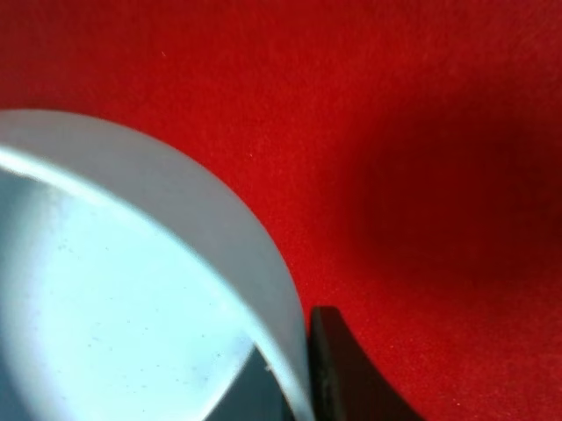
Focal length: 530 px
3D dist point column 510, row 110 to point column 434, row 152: 0.044 meters
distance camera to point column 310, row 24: 0.275 meters
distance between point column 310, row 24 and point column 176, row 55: 0.072 meters
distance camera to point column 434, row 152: 0.288 meters
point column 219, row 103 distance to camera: 0.286 meters
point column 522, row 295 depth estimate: 0.303 meters
